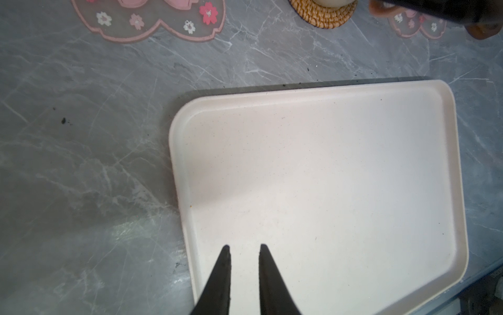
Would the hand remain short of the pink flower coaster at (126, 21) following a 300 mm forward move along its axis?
no
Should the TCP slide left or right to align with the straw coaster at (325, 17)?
Right, that's it.
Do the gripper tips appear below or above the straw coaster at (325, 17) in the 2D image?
The gripper tips appear below the straw coaster at (325, 17) in the 2D image.
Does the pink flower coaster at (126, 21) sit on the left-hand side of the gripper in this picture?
yes
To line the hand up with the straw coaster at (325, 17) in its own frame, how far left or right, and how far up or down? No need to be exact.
In the gripper frame, pointing the fingers straight at the straw coaster at (325, 17) calls for a shift of 9 cm to the right and 13 cm up.
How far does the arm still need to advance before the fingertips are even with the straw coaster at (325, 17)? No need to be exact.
Close to 18 cm.
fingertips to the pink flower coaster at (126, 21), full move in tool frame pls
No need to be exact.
Move 9 cm to the left, 11 cm up and 11 cm forward.
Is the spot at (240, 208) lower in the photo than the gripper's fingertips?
No.
